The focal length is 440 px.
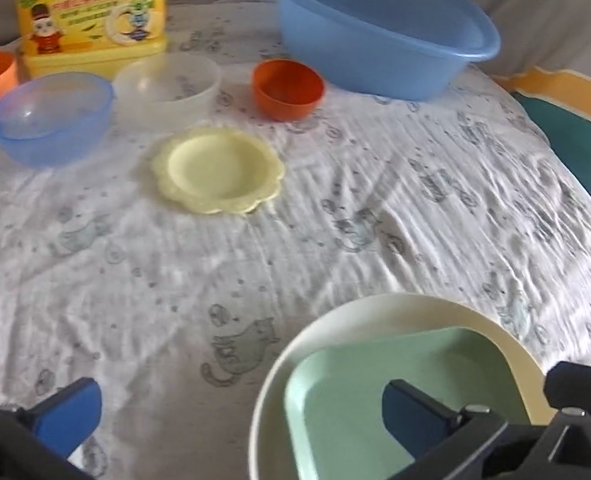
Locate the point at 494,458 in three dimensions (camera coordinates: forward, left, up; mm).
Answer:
(81, -45, -46)

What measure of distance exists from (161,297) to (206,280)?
0.029m

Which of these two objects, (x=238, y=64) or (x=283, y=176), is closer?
(x=283, y=176)

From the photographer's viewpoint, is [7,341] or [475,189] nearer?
[7,341]

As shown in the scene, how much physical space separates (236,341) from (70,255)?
12.1cm

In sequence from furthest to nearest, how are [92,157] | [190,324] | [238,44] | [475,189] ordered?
[238,44] → [475,189] → [92,157] → [190,324]

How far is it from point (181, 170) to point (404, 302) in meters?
0.186

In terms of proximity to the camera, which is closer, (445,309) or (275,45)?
(445,309)

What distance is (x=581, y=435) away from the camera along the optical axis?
0.078 m

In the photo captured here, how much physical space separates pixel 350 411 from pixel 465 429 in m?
0.137

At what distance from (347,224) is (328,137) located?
10.3 cm

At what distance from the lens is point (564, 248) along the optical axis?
345 millimetres

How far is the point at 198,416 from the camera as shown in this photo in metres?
0.204

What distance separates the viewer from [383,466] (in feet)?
0.659

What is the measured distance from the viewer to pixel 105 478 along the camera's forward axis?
0.173 metres

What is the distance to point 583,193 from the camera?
0.425m

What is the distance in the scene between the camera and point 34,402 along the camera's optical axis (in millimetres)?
188

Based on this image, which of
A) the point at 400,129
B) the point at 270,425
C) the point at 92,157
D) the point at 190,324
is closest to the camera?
the point at 270,425

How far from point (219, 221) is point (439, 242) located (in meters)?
0.161

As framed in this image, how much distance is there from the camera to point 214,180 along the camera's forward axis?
1.049 ft

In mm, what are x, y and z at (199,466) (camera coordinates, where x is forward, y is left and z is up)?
(188, 44, -109)

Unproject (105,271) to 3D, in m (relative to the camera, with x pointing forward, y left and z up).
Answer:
(0.252, 0.116, -0.018)

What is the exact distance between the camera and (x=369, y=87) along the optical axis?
0.426 metres
